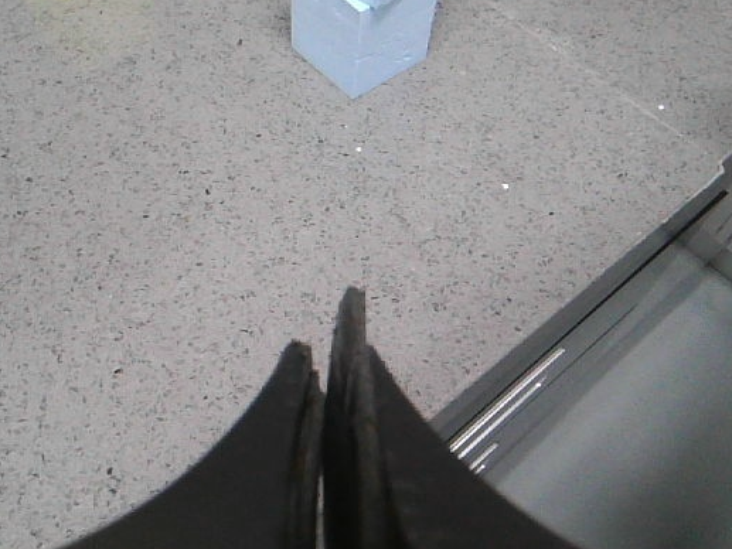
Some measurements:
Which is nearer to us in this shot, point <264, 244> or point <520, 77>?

point <264, 244>

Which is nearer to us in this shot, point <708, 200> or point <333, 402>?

point <333, 402>

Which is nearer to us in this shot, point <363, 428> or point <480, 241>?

point <363, 428>

